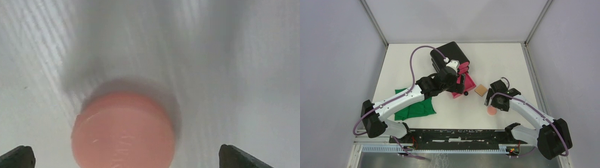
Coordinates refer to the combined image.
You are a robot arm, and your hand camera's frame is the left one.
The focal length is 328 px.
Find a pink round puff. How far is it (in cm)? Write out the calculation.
Pixel: (123, 138)
Edge pixels: (72, 133), (176, 137)
Span in the image = √((176 - 72)² + (137 - 133)²) = 104 px
Real span ≈ 5.5 cm
Depth = focal length × real span / span in the image = 328 × 5.5 / 104 = 17.3 cm
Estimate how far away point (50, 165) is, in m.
0.203
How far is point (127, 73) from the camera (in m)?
0.168
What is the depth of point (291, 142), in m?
0.183
